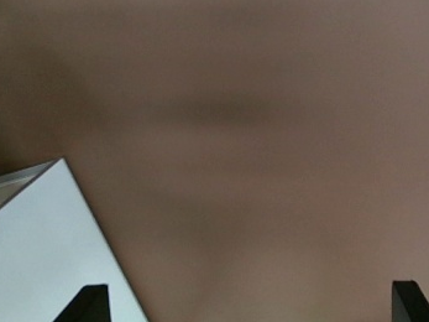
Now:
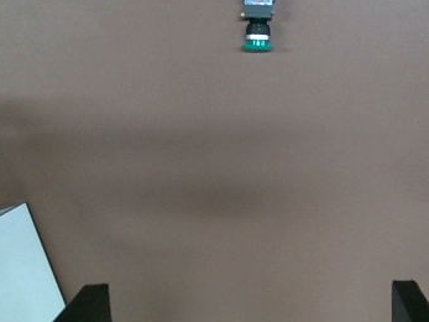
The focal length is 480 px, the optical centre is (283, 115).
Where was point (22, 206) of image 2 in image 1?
[60, 162]
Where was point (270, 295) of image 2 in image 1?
[332, 251]
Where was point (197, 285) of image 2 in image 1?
[253, 240]
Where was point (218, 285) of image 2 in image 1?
[276, 241]
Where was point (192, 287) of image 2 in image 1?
[248, 243]
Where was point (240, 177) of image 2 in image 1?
[302, 130]
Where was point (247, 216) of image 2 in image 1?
[309, 171]
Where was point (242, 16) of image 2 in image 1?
out of view
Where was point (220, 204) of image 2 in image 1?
[279, 159]
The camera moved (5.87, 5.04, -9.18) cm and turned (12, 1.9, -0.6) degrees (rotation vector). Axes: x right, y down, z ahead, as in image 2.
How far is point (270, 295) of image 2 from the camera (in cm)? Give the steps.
Same point in image 1: (332, 251)
Lens distortion: small
With the camera's turn undone = (332, 251) rotated by (-12, -1.9, 0.6) degrees = (317, 368)
Parallax in y = 368 - 295 = 73 px
Pixels from centre = 368 - 115 = 253 px
Depth = (focal length * move down - pixels from centre * move ahead) / parallax = (480 * 5.04 - 253 * (-9.18)) / 73 = (2419.2 - (-2322.54)) / 73 = 4741.74 / 73 = 65.0 cm
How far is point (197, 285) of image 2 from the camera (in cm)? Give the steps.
Same point in image 1: (253, 240)
Lens distortion: small
With the camera's turn undone = (253, 240) rotated by (-12, -1.9, 0.6) degrees = (232, 355)
Parallax in y = 355 - 285 = 70 px
Pixels from centre = 355 - 115 = 240 px
Depth = (focal length * move down - pixels from centre * move ahead) / parallax = (480 * 5.04 - 240 * (-9.18)) / 70 = (2419.2 - (-2203.2)) / 70 = 4622.4 / 70 = 66.0 cm
